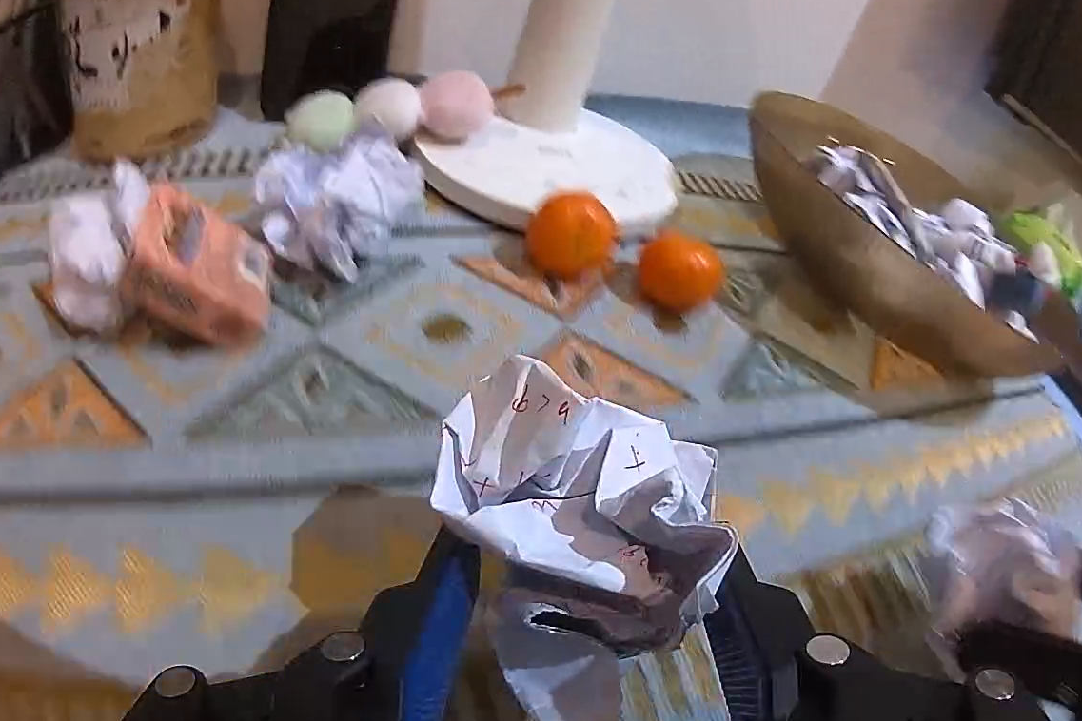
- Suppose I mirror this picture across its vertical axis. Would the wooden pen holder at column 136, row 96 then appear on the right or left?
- right
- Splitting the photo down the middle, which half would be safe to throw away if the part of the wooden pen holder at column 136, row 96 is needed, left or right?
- right
